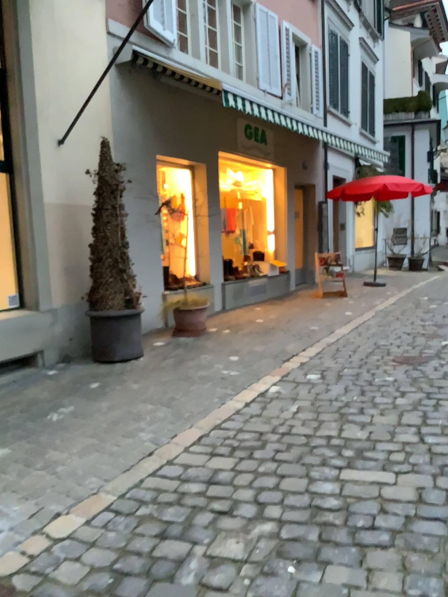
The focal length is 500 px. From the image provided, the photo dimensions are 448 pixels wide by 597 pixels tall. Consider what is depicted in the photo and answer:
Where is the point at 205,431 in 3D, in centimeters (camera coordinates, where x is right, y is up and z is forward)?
(-12, -94, 335)

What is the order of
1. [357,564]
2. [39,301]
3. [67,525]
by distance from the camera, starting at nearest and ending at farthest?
[357,564] → [67,525] → [39,301]

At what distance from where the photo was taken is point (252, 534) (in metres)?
2.19

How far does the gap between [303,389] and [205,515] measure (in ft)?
6.05

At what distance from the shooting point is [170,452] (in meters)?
3.07

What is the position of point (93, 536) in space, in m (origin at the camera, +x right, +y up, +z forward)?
(-0.59, -1.11, 2.28)

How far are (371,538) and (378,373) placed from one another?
7.74 ft

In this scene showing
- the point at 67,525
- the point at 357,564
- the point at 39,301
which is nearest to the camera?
the point at 357,564

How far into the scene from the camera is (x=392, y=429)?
3.12 metres

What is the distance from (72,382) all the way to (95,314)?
0.80 m

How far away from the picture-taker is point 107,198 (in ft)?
16.0

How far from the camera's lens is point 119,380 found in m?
4.39

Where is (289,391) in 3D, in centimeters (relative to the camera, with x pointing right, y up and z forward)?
(53, -80, 402)

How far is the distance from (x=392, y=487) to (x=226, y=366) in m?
2.44

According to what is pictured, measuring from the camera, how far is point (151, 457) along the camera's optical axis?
119 inches

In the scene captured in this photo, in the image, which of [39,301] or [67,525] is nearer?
[67,525]

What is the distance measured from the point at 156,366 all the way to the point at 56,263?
4.74ft

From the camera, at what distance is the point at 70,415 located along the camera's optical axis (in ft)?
11.9

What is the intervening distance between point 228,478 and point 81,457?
0.93 metres

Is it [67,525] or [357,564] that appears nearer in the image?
[357,564]

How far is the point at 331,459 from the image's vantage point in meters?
2.81

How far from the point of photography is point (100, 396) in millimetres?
3996
